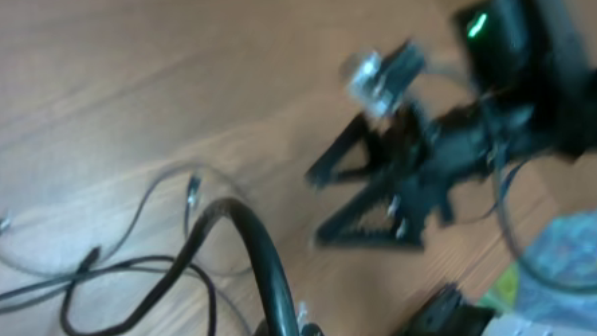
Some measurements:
<question>Which is farther out, the spot at pixel (250,58) or the spot at pixel (7,62)?</question>
<answer>The spot at pixel (250,58).</answer>
<question>Give me the direct distance from the spot at pixel (65,161) to the spot at pixel (203,293). Answer in millimetres.</question>
<answer>~218 millimeters.</answer>
<question>Depth to the spot at pixel (203,293), please. Answer in millimetres.</question>
<answer>~515 millimeters.</answer>
<question>Looking at this photo, what's the depth of the spot at pixel (86,320)? Answer in millimetres.</question>
<answer>~447 millimeters.</answer>
<question>The spot at pixel (105,180) — depth? Answer in millimetres.</question>
<answer>~504 millimeters.</answer>
